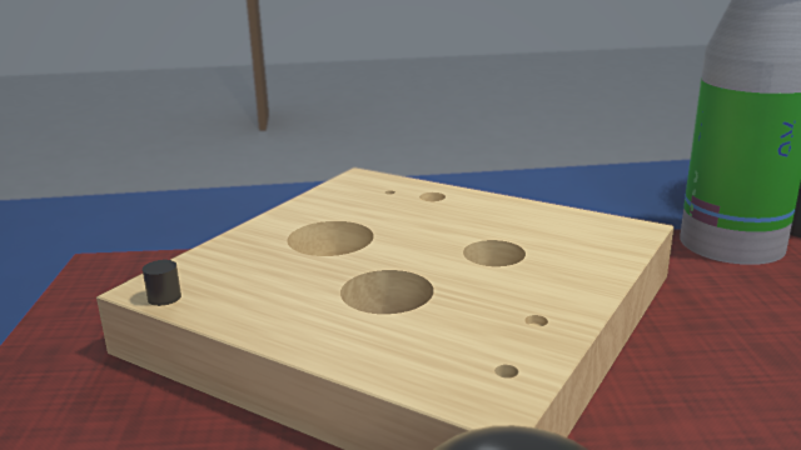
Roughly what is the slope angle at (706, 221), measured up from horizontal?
89 deg

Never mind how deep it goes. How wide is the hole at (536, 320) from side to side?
0.7 cm

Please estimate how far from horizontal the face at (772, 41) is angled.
70 deg

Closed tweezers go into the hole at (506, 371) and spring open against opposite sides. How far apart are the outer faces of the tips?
0.7 cm

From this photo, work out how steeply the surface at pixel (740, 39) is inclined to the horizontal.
70 deg

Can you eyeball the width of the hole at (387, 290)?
3.2 cm

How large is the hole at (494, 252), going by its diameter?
2.3 cm

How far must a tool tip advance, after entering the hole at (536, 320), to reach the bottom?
0.3 cm

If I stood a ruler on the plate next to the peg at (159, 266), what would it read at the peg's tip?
1.2 cm

